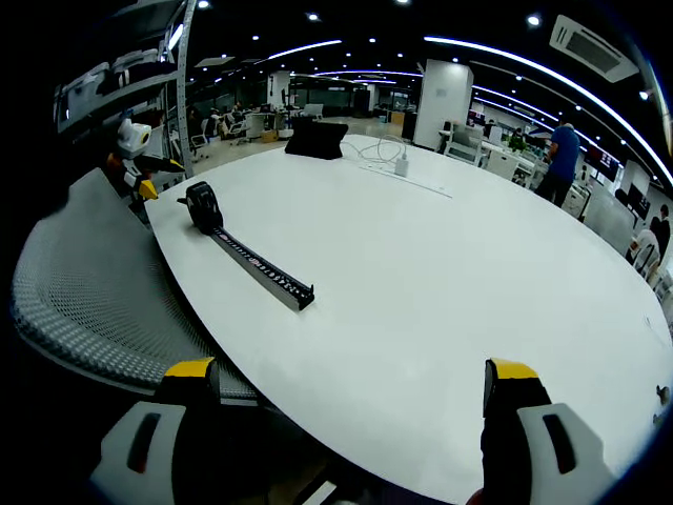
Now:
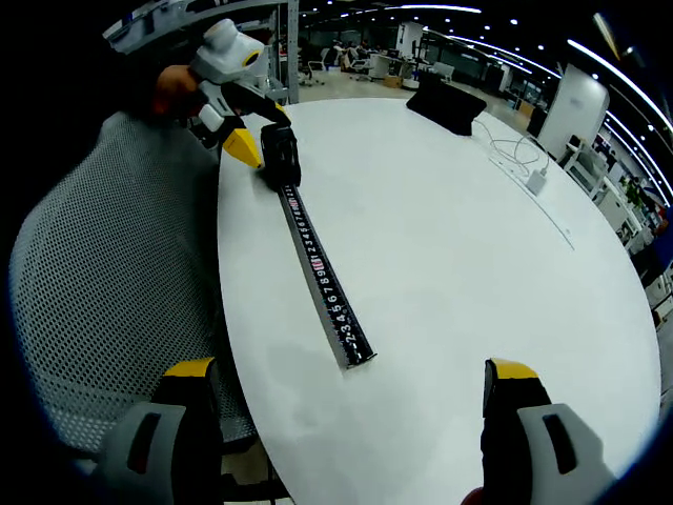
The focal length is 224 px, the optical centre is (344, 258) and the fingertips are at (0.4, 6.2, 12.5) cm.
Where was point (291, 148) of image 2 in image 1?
[212, 198]
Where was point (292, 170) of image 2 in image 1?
[215, 216]
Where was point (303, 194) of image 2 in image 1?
[227, 230]
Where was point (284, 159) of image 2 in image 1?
[209, 207]
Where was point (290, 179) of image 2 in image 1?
[215, 222]
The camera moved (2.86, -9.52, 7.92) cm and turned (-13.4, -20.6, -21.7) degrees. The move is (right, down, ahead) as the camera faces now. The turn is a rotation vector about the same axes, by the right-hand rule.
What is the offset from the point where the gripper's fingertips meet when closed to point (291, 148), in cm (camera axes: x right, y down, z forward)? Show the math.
Same point in image 1: (212, 198)
Lens distortion: too large to triangulate
Estimated depth ≈ 26.6 cm
Right of the camera ≈ -7.0 cm
Down from the camera ≈ -14.5 cm
From the fingertips = (right, down, depth) − fingertips = (-7.0, -14.5, 26.6) − (0.4, 6.2, 12.5) = (-7.4, -20.7, 14.1) cm
Between the fingers? no
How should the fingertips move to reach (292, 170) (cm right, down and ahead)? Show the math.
Same point in image 1: (215, 216)
Lens distortion: too large to triangulate
Estimated depth ≈ 28.2 cm
Right of the camera ≈ -7.0 cm
Down from the camera ≈ -11.9 cm
From the fingertips = (right, down, depth) − fingertips = (-7.0, -11.9, 28.2) − (0.4, 6.2, 12.5) = (-7.4, -18.1, 15.7) cm
Between the fingers? no
